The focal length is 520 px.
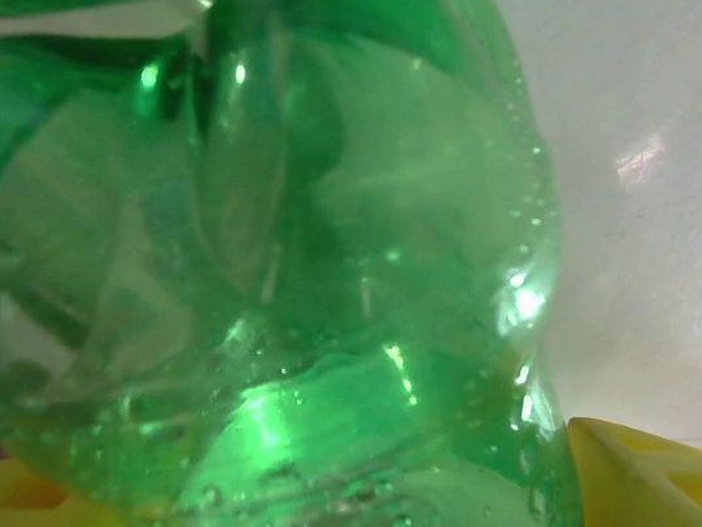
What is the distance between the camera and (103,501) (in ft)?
0.213

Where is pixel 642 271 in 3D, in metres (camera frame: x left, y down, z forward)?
(-0.053, 0.001, 0.090)

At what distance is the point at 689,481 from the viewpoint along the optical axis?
0.227 ft

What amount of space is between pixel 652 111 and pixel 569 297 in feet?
0.115

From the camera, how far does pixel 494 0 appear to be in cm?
7.2

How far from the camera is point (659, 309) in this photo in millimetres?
93

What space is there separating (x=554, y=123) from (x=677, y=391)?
0.064m

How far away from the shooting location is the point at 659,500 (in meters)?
0.062

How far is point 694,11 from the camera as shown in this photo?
7.0 cm

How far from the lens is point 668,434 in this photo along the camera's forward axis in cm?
10.8

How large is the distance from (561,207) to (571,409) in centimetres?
4.7

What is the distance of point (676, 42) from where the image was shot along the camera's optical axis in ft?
0.236

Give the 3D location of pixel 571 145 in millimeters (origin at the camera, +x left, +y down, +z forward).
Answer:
(-36, -19, 81)

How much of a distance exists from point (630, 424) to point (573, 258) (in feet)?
0.146

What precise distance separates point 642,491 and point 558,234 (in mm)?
42

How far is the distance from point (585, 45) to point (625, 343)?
57mm

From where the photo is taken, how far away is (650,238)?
8.7cm

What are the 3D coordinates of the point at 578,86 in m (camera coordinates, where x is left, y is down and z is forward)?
(-0.035, -0.027, 0.076)
